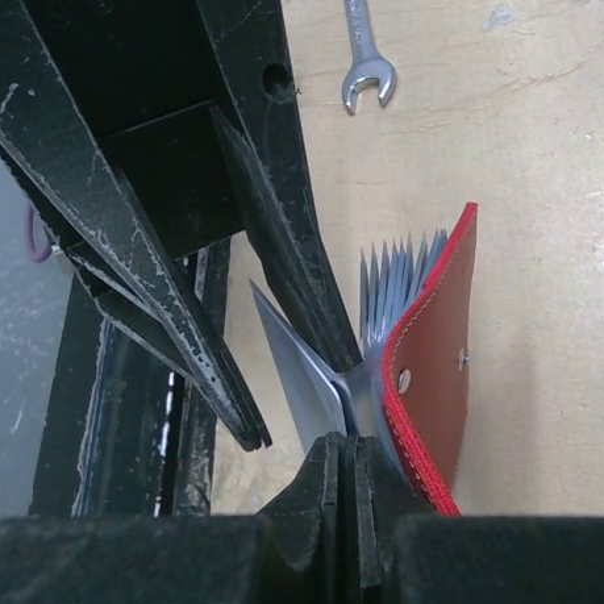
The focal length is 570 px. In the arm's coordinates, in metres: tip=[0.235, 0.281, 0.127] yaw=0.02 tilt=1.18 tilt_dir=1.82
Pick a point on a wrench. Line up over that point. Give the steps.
Wrench: pixel (371, 71)
Spot straight below the gripper: (477, 498)
Gap right in the picture: about -0.040 m
Gap up in the picture: about 0.248 m
Picture right, in the arm's axes = (cos(yaw), sin(yaw)) = (cos(0.02), sin(0.02)) = (1.000, 0.020)
Picture up, in the arm's axes = (-sin(yaw), cos(yaw)) = (-0.020, 1.000)
Move = gap right * picture right + gap up * picture up = -0.040 * (1.000, 0.020) + 0.248 * (-0.020, 1.000) = (-0.045, 0.247) m
New position = tip + move = (0.235, 0.281) + (-0.045, 0.247) = (0.190, 0.528) m
Length of the move = sqrt((-0.045)^2 + 0.247^2) = 0.251 m
Lined up before the move (within 0.02 m)? 0.251 >= 0.02, so no
